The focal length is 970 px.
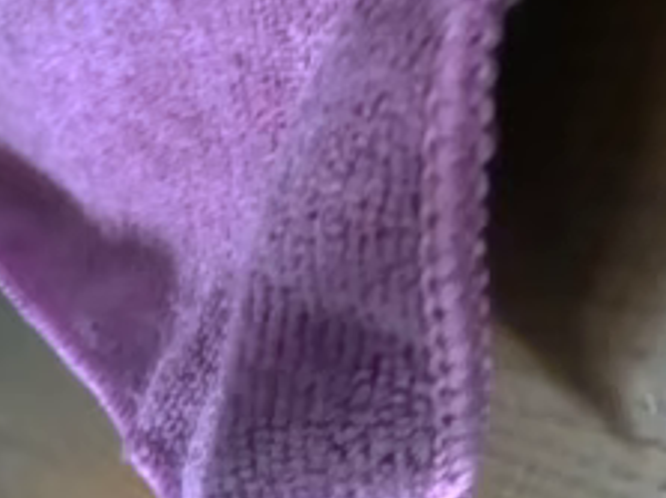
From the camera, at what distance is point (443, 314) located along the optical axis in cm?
8.6

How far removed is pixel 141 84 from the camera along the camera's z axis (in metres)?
0.153

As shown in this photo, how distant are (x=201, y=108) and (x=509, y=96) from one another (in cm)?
5.8

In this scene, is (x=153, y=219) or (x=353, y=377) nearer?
(x=353, y=377)

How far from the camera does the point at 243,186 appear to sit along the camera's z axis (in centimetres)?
13.8

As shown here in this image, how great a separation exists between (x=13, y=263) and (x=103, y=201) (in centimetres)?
3.9

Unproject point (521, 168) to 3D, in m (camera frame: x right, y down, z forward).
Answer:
(0.019, -0.008, 0.098)

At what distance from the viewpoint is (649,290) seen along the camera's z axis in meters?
0.089

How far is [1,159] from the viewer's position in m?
0.223

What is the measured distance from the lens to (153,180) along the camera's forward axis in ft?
0.529

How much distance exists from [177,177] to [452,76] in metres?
0.082

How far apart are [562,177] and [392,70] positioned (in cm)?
2.1

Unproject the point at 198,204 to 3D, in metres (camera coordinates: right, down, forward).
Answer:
(-0.021, -0.007, 0.150)

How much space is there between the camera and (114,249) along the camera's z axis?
18.0 cm

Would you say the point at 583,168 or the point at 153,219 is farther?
the point at 153,219

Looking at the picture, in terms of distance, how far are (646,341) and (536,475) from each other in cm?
2.8

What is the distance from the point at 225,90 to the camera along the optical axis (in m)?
0.133

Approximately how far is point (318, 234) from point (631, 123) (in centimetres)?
3.0

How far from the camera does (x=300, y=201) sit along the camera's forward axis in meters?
0.092

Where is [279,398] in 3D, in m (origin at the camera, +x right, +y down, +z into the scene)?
(-0.005, 0.015, 0.095)
